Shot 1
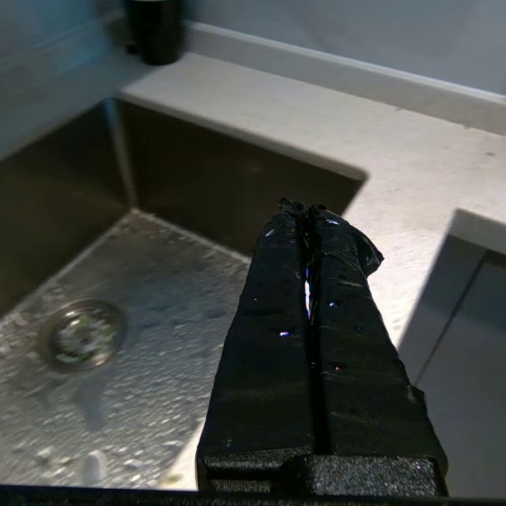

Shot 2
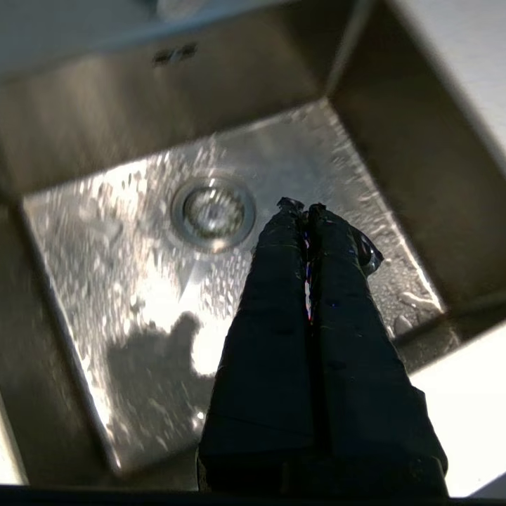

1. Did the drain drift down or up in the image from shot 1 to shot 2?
Up.
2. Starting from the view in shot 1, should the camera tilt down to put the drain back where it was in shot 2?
Yes.
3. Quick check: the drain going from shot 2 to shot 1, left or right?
Left.
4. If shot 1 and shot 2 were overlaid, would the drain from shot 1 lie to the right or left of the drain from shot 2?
Left.
